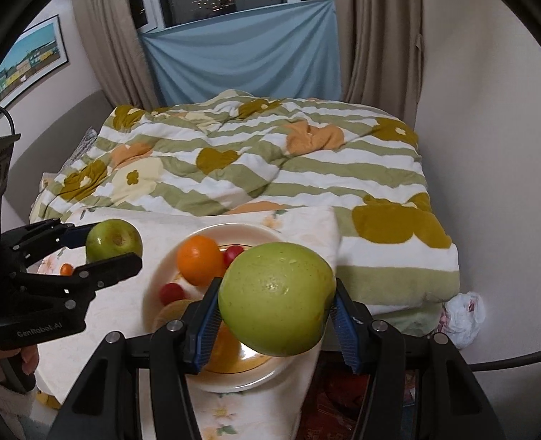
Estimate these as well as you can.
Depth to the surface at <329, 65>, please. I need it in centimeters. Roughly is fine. Around 106 cm.
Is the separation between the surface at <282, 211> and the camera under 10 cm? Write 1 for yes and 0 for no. 0
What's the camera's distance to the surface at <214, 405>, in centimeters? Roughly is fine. Around 17 cm.
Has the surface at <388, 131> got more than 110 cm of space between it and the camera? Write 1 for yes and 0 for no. 0
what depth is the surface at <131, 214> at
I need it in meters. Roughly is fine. Around 0.38 m.
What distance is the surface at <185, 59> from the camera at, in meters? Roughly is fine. Around 1.13 m.
